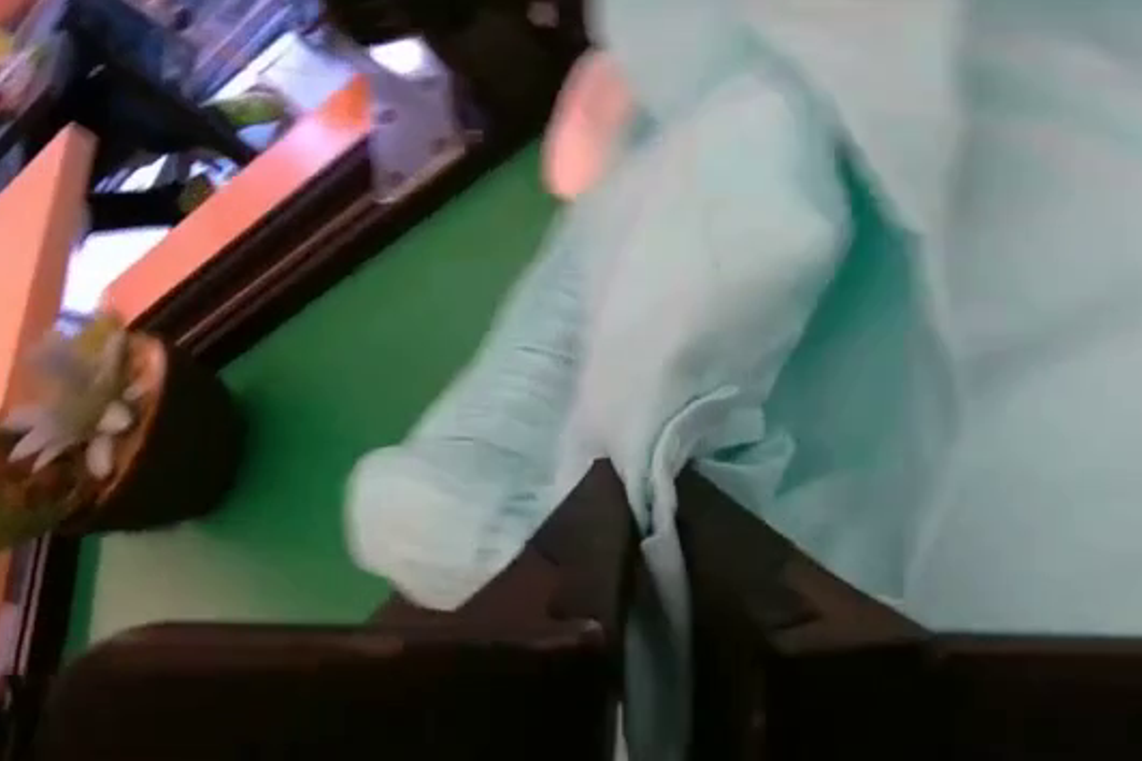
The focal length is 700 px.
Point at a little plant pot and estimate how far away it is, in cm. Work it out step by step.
Location: (179, 450)
Endpoints: (140, 529), (201, 366)
Apparent span = √((201 - 140)² + (529 - 366)²) = 174 px
Physical span ≈ 8.3 cm
Depth = focal length · physical span / apparent span = 700 · 8.3 / 174 = 33.4 cm
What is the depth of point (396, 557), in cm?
15.0
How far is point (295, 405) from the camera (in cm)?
35.3
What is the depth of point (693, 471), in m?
0.106
